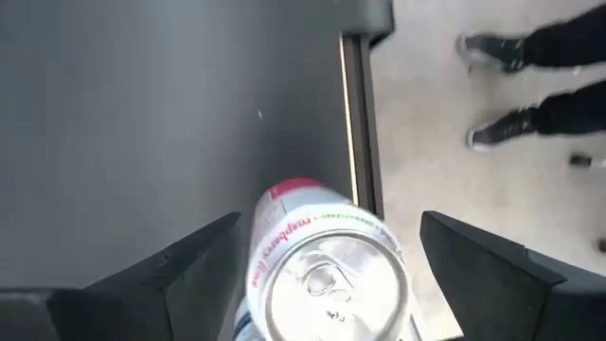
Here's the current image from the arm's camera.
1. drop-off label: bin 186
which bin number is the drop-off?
bin 186
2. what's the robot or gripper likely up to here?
picking up or placing a drink can
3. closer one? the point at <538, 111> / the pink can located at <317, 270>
the pink can located at <317, 270>
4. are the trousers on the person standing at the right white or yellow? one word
Black
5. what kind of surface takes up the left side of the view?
It's a flat, dark grey surface, with a pale floor beyond its edge.
